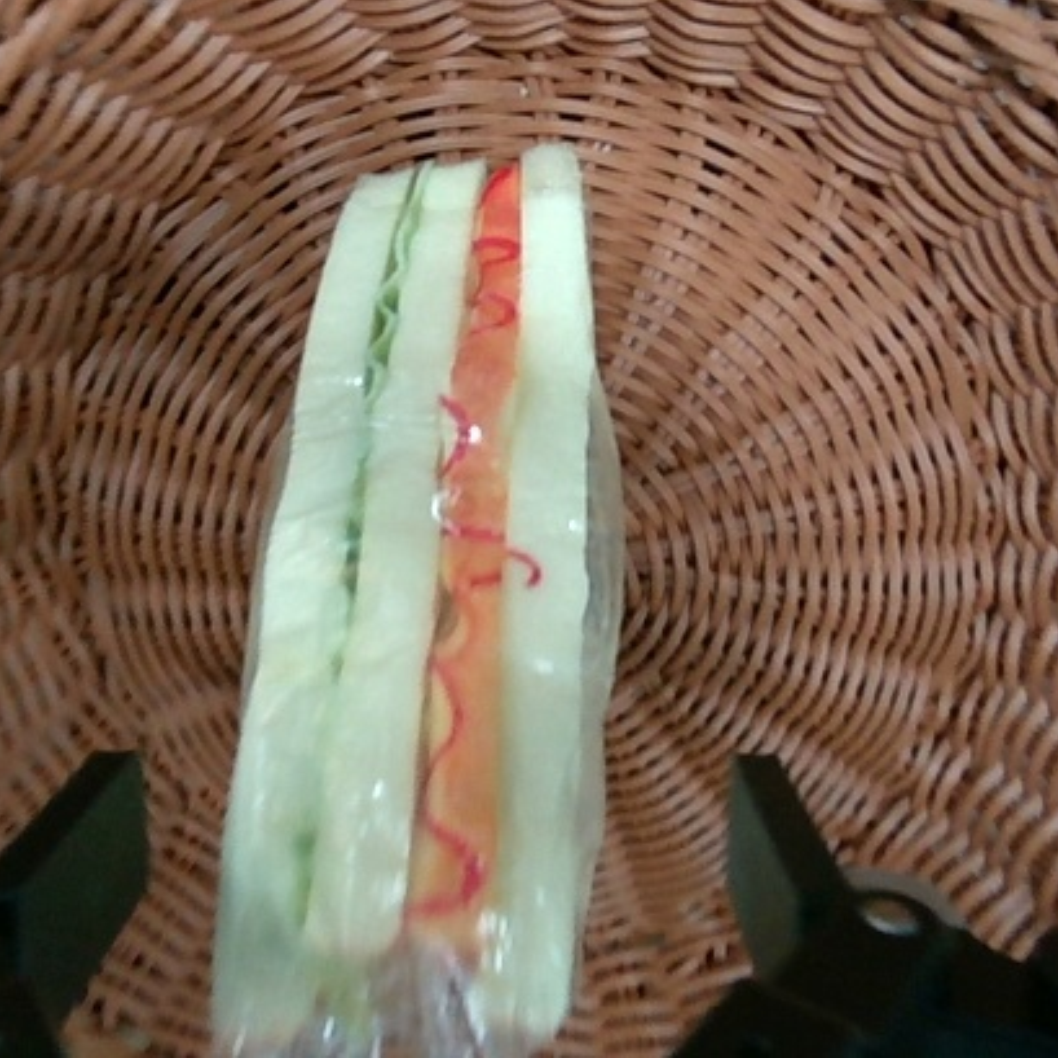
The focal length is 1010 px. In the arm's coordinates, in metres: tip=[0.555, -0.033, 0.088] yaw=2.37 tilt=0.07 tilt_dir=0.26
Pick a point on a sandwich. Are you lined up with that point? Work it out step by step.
Sandwich: pixel (435, 645)
Going straight down, the gripper lands at: (444, 771)
Offset right in the image ≈ 0.001 m
Offset up in the image ≈ 0.029 m
Image right, in the arm's axes = (cos(yaw), sin(yaw)) = (cos(2.37), sin(2.37)) = (-0.717, 0.697)
Image up, in the arm's axes = (-sin(yaw), cos(yaw)) = (-0.697, -0.717)
Move = offset right × image right + offset up × image up = 0.001 × (-0.717, 0.697) + 0.029 × (-0.697, -0.717) = (-0.021, -0.020) m
Goal = tip + move = (0.555, -0.033) + (-0.021, -0.020) = (0.534, -0.053) m
Length of the move = √((-0.021)² + (-0.020)²) = 0.029 m
Lined up (within 0.02 m)? 0.029 ≥ 0.02, so no
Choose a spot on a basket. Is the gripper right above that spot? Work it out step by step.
Basket: pixel (927, 332)
Going straight down, the gripper lands at: (444, 771)
Offset right in the image ≈ 0.099 m
Offset up in the image ≈ 0.063 m
Image right, in the arm's axes = (cos(yaw), sin(yaw)) = (cos(2.37), sin(2.37)) = (-0.717, 0.697)
Image up, in the arm's axes = (-sin(yaw), cos(yaw)) = (-0.697, -0.717)
Move = offset right × image right + offset up × image up = 0.099 × (-0.717, 0.697) + 0.063 × (-0.697, -0.717) = (-0.115, 0.024) m
Goal = tip + move = (0.555, -0.033) + (-0.115, 0.024) = (0.440, -0.009) m
Length of the move = √((-0.115)² + 0.024²) = 0.117 m
Lined up (within 0.02 m)? 0.117 ≥ 0.02, so no
